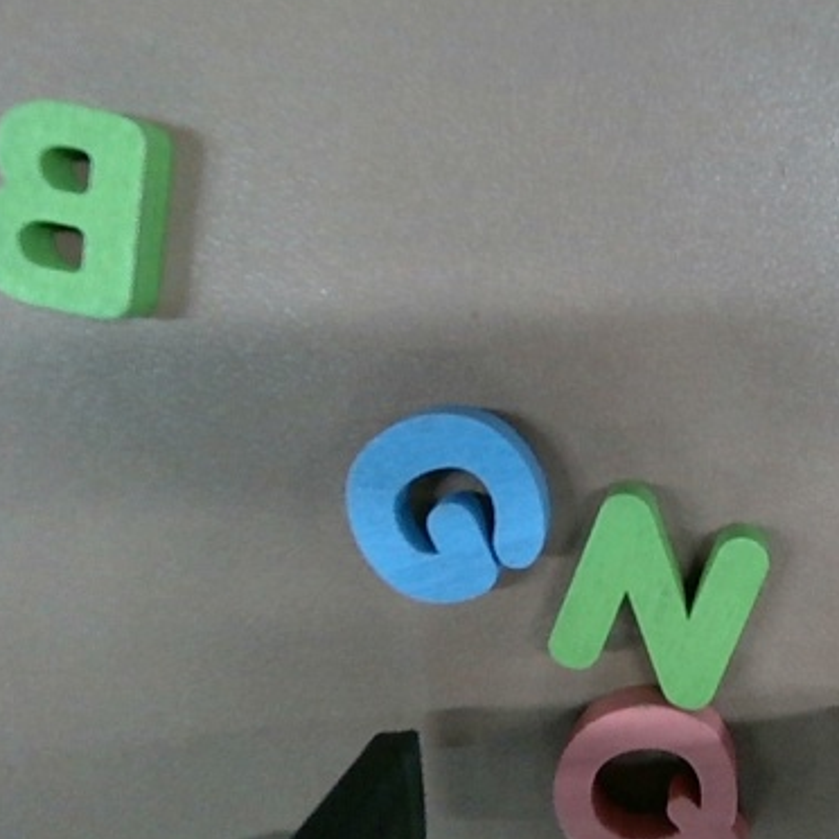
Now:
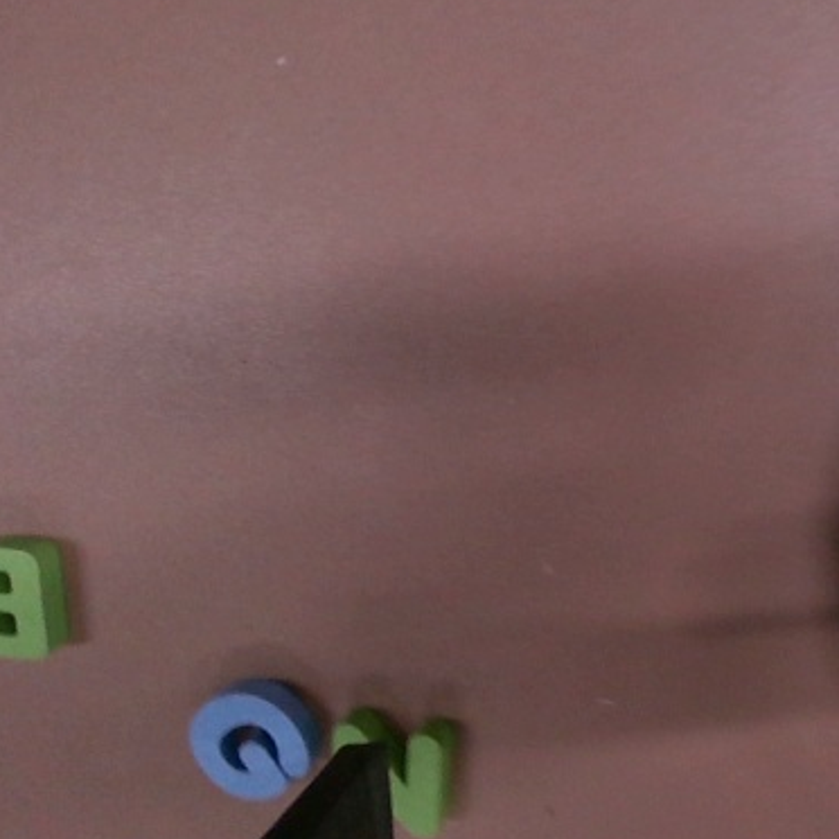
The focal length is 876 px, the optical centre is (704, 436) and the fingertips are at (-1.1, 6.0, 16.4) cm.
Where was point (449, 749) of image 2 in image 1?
[766, 557]
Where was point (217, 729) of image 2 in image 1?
[399, 472]
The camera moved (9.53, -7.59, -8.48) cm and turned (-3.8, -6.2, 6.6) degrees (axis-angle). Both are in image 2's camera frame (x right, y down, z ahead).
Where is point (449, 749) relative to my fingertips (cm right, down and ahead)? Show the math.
Same point in image 1: (766, 557)
Lens distortion: small
With the camera's turn undone = (766, 557) rotated by (3.8, 6.2, -6.6) degrees = (872, 486)
Parallax in x = 872 − 449 = 423 px
Pixels from centre = 872 − 704 = 168 px
Depth = (focal length × move right − pixels from centre × move ahead) ÷ parallax = (876 × 9.53 − 168 × (-8.48)) ÷ 423 = (8348.28 − (-1424.64)) ÷ 423 = 9772.92 ÷ 423 = 23.1 cm
Right of the camera = (x − centre x) × depth ÷ focal length = (449 − 704) × 23.1 ÷ 876 = -6.7 cm
Down from the camera = (y − centre y) × depth ÷ focal length = (749 − 436) × 23.1 ÷ 876 = 8.3 cm
From the fingertips = (right, down, depth) − fingertips = (-6.7, 8.3, 23.1) − (-1.1, 6.0, 16.4) = (-5.6, 2.3, 6.7) cm
Would closing now pinch that exact spot? no
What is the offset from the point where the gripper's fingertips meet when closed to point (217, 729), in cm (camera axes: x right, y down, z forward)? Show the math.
Same point in image 1: (399, 472)
Lens distortion: small
With the camera's turn undone = (399, 472) rotated by (3.8, 6.2, -6.6) degrees = (505, 442)
Parallax in x = 505 − 217 = 288 px
Pixels from centre = 505 − 704 = -199 px
Depth = (focal length × move right − pixels from centre × move ahead) ÷ parallax = (876 × 9.53 − (-199) × (-8.48)) ÷ 288 = (8348.28 − 1687.52) ÷ 288 = 6660.76 ÷ 288 = 23.1 cm
Right of the camera ≈ -13.0 cm
Down from the camera ≈ 7.8 cm
From the fingertips = (right, down, depth) − fingertips = (-13.0, 7.8, 23.1) − (-1.1, 6.0, 16.4) = (-11.9, 1.8, 6.7) cm
Would closing now pinch that exact spot? no
